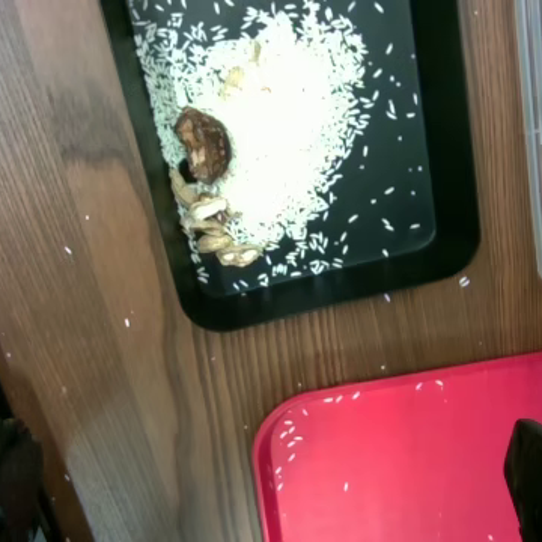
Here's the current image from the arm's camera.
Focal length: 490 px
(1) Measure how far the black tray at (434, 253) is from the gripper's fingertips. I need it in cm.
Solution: 27.1
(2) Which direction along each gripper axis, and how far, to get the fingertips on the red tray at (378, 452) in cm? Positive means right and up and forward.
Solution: [8.2, -22.1, 20.9]
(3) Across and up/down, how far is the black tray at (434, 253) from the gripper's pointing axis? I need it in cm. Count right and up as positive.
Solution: [11.1, -6.5]
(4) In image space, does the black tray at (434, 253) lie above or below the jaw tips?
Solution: above
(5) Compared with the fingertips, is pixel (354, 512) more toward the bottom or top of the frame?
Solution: bottom
